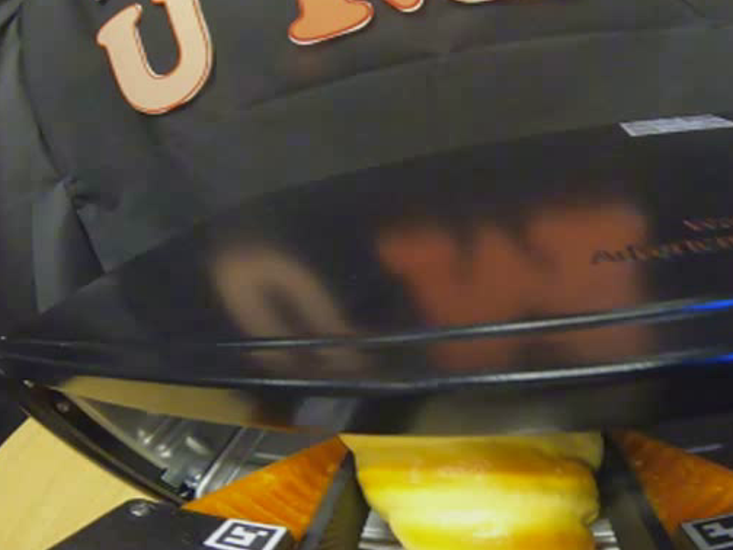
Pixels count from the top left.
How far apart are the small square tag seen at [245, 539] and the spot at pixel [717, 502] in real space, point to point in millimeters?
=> 101
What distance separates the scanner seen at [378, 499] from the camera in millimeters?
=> no scanner in this image
